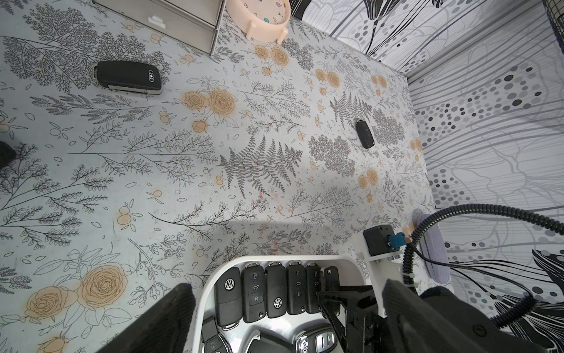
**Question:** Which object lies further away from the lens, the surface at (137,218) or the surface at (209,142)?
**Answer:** The surface at (209,142).

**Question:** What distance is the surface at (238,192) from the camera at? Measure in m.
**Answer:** 0.307 metres.

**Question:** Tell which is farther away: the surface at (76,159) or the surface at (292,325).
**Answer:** The surface at (292,325).

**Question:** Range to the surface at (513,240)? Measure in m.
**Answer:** 0.521 metres.

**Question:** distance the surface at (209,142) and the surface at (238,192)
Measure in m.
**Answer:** 0.083 metres.

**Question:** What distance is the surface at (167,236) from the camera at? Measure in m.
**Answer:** 0.249 metres.

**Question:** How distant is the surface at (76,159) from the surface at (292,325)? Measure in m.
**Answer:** 0.347 metres.

